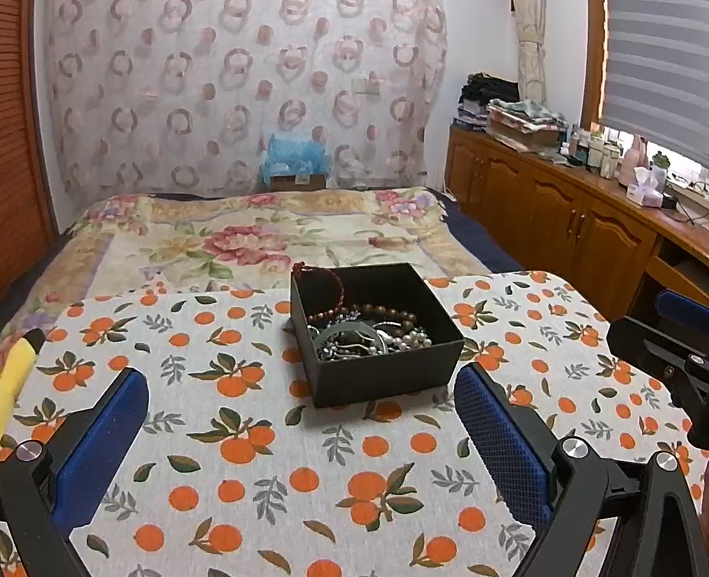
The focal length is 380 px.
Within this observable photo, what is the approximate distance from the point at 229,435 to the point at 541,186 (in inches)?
68.39

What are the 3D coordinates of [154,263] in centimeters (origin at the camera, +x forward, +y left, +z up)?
(99.1, 57.4, 6.6)

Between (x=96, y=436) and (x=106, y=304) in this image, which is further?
(x=106, y=304)

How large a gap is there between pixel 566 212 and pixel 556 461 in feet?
5.54

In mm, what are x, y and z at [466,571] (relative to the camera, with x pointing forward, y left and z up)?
(198, -83, -190)

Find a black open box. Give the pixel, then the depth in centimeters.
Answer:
(383, 374), 30.4 centimeters

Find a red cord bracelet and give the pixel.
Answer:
(325, 276)

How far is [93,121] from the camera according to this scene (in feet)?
5.19

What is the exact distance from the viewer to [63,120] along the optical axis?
1507 millimetres

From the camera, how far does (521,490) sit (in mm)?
69

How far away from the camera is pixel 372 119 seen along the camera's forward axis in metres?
2.06

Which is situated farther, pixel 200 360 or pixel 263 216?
pixel 263 216

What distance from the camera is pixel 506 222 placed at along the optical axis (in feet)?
6.13

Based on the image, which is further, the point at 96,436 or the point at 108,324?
the point at 108,324

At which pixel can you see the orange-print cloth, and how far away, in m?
(242, 492), 0.235 m

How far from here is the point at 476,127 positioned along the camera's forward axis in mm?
2057

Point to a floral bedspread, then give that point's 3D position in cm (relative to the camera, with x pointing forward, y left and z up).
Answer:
[270, 236], at (120.8, 27.0, 16.8)

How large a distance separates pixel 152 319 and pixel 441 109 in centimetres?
225.8

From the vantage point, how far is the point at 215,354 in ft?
1.13

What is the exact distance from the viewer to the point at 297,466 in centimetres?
26.1

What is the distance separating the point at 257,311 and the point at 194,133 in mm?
1829
